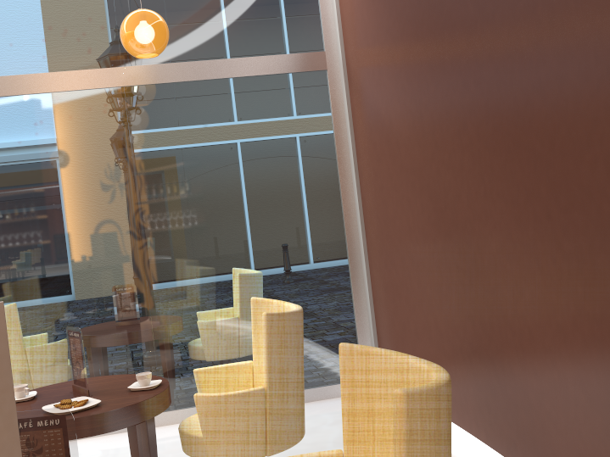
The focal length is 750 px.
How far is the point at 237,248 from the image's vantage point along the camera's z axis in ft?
18.4

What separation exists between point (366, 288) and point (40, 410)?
3992 mm

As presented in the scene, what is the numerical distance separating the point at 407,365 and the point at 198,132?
3.62 meters

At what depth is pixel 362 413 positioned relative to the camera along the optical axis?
241 cm

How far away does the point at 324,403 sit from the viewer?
566 cm

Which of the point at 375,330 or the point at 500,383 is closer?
the point at 500,383

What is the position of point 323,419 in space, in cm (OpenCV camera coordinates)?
(13, 132, 524)

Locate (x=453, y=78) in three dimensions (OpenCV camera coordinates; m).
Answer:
(0.77, -0.78, 3.94)

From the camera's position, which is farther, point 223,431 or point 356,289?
point 356,289

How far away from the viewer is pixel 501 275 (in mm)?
3647

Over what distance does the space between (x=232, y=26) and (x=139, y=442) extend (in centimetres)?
333

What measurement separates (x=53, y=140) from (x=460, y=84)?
116 inches

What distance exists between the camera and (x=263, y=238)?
5655 mm

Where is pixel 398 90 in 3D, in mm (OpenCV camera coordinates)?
(584, -869, 4757)

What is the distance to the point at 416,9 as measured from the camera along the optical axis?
14.2 ft

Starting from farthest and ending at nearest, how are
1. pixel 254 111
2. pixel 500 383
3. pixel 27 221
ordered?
pixel 254 111 > pixel 27 221 > pixel 500 383

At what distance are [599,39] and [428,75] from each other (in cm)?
179

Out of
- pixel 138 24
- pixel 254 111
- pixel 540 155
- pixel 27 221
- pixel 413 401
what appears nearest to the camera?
pixel 413 401

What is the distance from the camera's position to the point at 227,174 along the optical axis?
220 inches

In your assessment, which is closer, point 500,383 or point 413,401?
point 413,401

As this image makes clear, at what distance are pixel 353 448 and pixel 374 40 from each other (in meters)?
3.31

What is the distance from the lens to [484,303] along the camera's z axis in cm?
389

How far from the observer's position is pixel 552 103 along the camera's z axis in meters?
2.93
